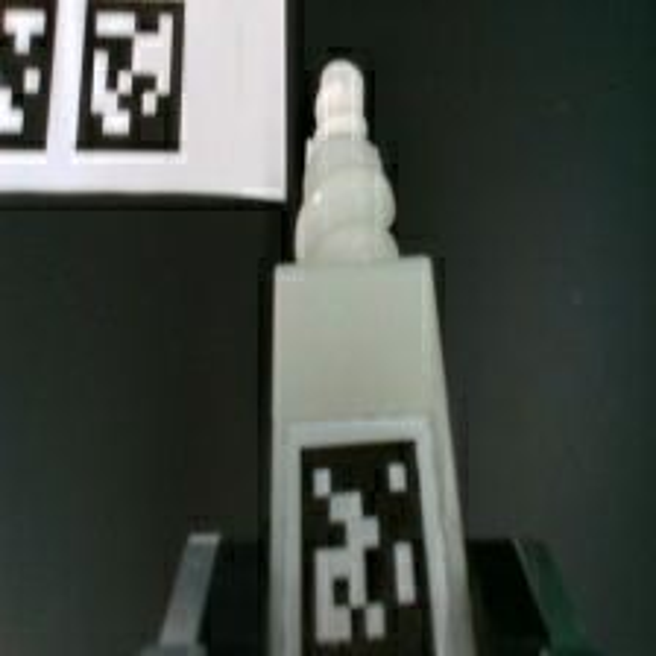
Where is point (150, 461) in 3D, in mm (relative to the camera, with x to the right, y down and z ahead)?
(-77, 33, 197)

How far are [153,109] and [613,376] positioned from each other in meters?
0.226

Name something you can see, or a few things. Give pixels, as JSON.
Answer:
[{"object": "white leg", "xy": [358, 382]}]

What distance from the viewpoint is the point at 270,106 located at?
22.0 cm

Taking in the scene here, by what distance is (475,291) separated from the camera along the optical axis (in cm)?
21.7

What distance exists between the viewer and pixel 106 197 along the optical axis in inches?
8.22

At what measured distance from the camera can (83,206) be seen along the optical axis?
0.208 meters

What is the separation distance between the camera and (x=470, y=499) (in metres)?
0.206

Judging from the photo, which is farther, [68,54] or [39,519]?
[68,54]

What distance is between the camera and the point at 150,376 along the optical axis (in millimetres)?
201

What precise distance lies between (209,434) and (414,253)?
0.341ft

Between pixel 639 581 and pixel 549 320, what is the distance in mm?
76

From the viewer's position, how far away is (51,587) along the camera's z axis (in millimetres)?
188

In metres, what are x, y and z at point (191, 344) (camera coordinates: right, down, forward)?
(-0.062, 0.005, 0.205)

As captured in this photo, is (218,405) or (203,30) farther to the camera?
(203,30)

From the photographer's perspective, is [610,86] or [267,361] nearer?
[267,361]

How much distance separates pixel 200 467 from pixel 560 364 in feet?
0.544

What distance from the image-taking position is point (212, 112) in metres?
0.218
